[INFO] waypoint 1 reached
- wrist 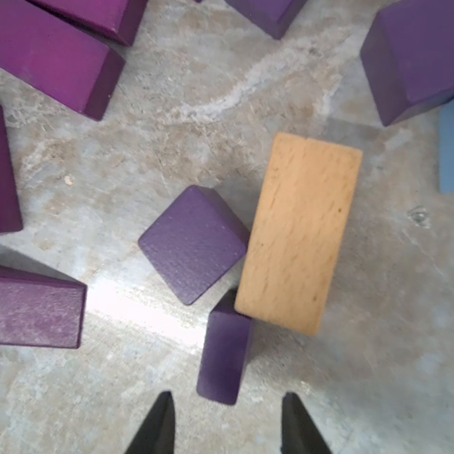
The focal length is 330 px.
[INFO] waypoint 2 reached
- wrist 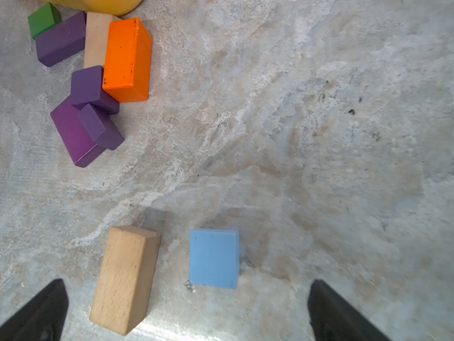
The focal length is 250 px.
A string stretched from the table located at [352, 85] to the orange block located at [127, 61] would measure 194 mm.
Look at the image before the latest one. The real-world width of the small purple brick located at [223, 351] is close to 18 mm.
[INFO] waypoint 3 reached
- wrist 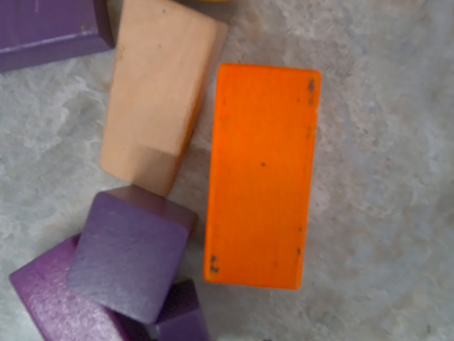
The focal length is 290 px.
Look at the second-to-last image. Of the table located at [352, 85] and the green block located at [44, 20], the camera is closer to the table.
